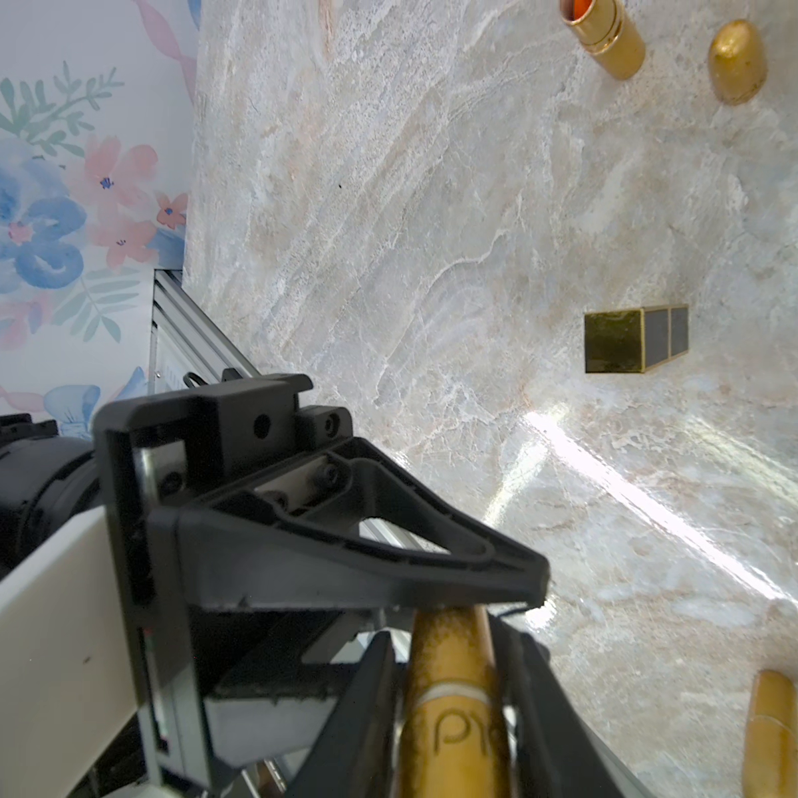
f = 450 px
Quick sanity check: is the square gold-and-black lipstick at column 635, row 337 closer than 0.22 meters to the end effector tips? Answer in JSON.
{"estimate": true}
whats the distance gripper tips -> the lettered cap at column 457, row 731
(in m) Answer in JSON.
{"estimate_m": 0.019}
